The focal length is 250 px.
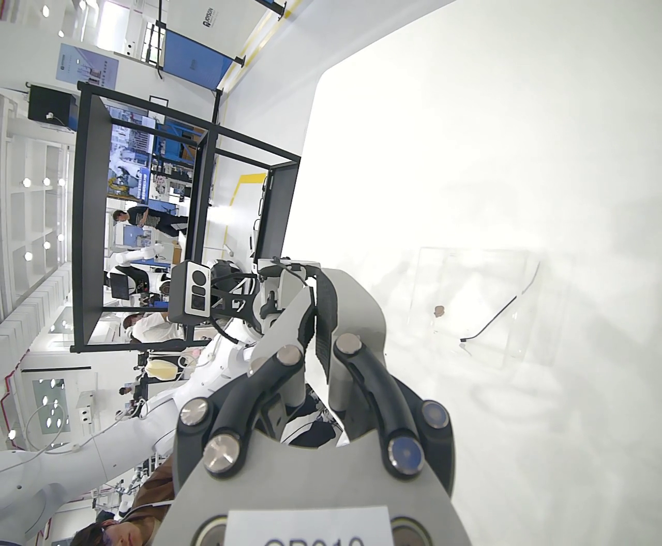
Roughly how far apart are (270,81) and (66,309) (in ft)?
16.455

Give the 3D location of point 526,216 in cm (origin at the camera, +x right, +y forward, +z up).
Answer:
(17.9, 21.2, 4.6)

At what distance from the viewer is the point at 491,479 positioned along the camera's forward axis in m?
0.215

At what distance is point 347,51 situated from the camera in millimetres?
1573

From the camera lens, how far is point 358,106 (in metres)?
0.418

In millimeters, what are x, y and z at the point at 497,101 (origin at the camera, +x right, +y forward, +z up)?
(175, 236, 169)

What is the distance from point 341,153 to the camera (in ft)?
1.462

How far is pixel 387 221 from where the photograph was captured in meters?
0.346

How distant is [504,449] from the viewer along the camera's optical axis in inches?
8.27

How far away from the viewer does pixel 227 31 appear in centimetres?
302.0

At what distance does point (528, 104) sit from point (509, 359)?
9.26 inches

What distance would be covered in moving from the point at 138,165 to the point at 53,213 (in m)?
1.962

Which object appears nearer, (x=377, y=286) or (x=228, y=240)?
(x=377, y=286)

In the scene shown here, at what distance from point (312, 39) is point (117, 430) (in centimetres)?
273.5

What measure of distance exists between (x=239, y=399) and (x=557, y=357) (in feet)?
0.796

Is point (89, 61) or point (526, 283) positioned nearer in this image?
point (526, 283)

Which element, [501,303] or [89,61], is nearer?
[501,303]

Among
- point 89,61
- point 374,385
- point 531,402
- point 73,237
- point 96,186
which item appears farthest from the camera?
point 89,61

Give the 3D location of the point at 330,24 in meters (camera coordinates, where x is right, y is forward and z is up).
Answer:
(0.038, 1.786, 1.881)

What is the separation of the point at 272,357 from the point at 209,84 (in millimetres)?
5382

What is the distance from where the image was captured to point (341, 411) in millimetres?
87

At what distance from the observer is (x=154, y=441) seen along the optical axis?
478 mm

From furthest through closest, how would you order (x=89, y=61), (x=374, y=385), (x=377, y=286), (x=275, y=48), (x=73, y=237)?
1. (x=89, y=61)
2. (x=275, y=48)
3. (x=73, y=237)
4. (x=377, y=286)
5. (x=374, y=385)
